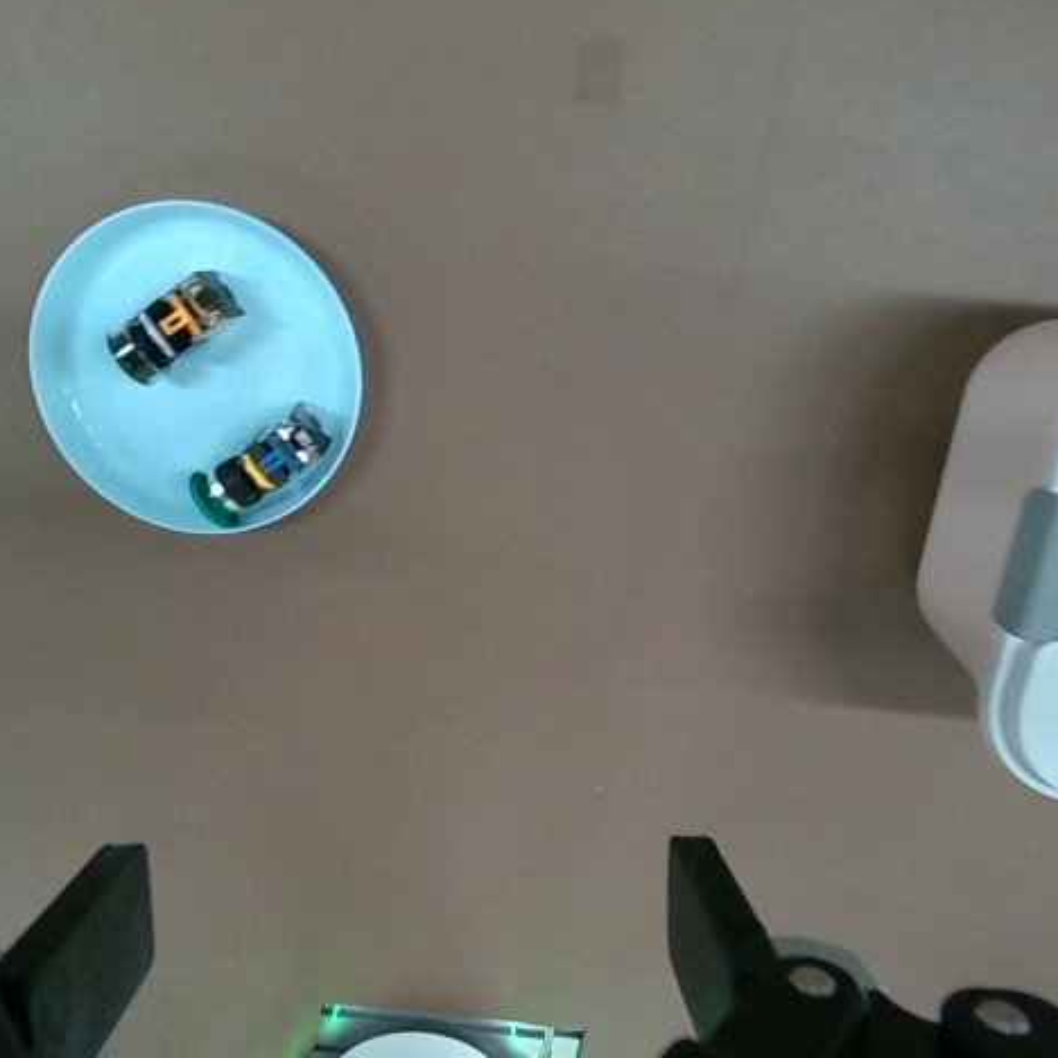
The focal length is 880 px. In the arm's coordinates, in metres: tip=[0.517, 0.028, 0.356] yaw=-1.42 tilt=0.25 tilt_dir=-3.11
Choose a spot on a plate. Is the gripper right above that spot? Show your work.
Plate: pixel (134, 437)
Spot straight below the gripper: (470, 423)
Gap right in the picture: about -0.198 m
Gap up in the picture: about -0.003 m
Picture right, in the arm's axes = (cos(yaw), sin(yaw)) = (cos(-1.42), sin(-1.42)) = (0.150, -0.989)
Picture up, in the arm's axes = (-sin(yaw), cos(yaw)) = (0.989, 0.150)
Move = gap right * picture right + gap up * picture up = -0.198 * (0.150, -0.989) + (-0.003) * (0.989, 0.150) = (-0.033, 0.195) m
New position = tip + move = (0.517, 0.028) + (-0.033, 0.195) = (0.484, 0.223) m
Length of the move = sqrt((-0.033)^2 + 0.195^2) = 0.198 m
Lined up (within 0.02 m)? 0.198 >= 0.02, so no
